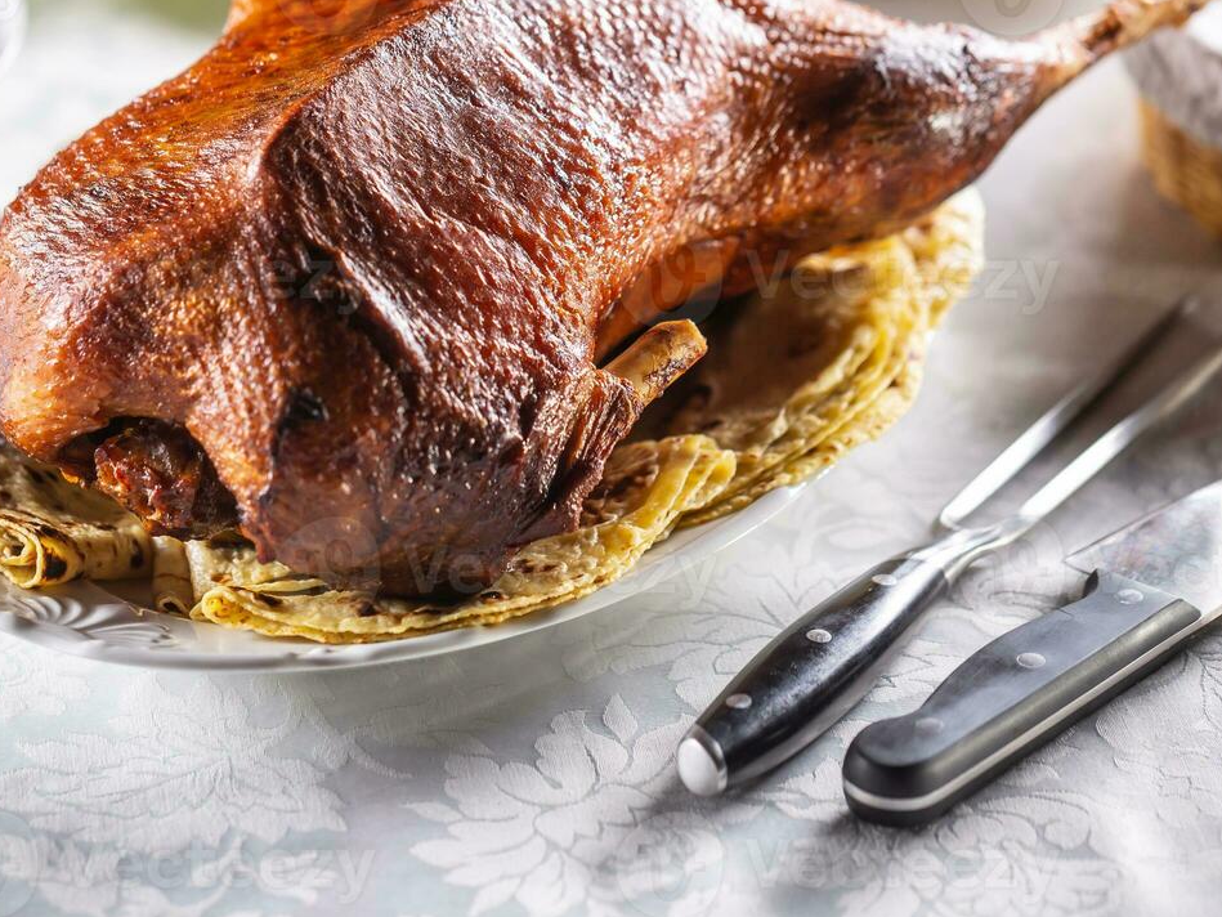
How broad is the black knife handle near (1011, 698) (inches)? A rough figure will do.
1
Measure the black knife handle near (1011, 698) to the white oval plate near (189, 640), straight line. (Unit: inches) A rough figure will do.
7
